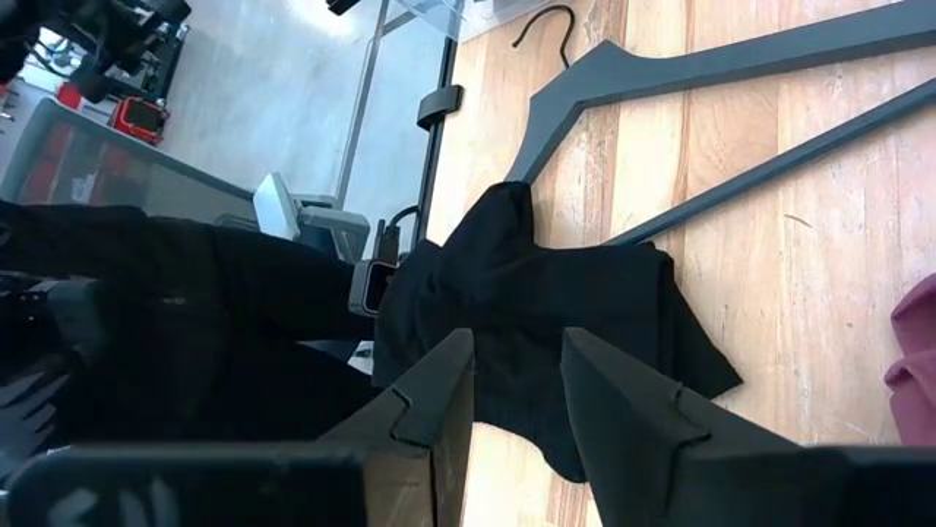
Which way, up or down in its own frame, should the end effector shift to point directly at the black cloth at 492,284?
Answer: down
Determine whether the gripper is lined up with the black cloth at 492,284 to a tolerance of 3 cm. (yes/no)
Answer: no
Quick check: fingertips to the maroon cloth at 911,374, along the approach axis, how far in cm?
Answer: approx. 4.7 cm
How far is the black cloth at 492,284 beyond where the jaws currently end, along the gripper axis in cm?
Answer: approx. 18.7 cm
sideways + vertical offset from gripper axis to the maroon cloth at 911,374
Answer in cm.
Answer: 14.6 cm right, 3.8 cm down
